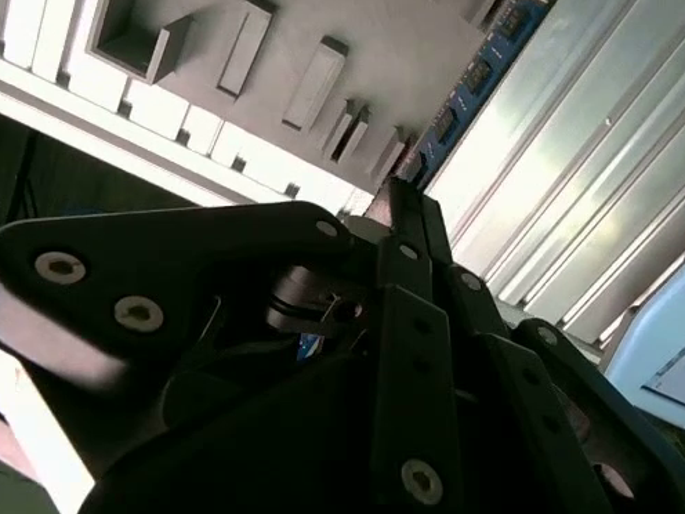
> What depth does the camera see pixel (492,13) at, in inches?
About 11.4 inches
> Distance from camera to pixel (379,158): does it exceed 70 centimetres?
No
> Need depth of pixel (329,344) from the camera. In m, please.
About 0.117 metres
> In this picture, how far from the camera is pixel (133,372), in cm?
About 7.1 centimetres
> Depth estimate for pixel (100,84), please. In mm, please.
About 349 millimetres
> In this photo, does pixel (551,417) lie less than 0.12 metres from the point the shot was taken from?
Yes
